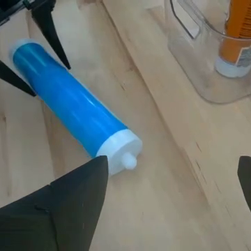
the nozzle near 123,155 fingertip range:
11.8 cm
